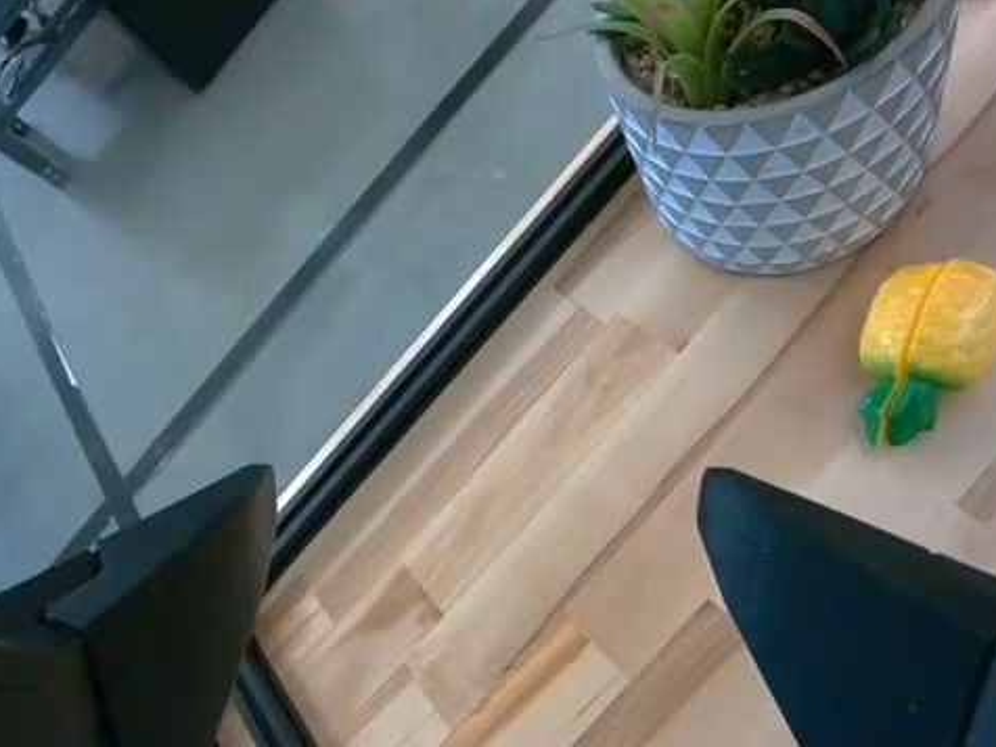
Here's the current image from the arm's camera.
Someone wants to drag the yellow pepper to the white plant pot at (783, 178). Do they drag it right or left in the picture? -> left
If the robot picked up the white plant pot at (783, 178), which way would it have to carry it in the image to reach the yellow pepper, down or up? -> down
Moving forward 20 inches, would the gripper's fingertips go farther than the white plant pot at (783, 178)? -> yes
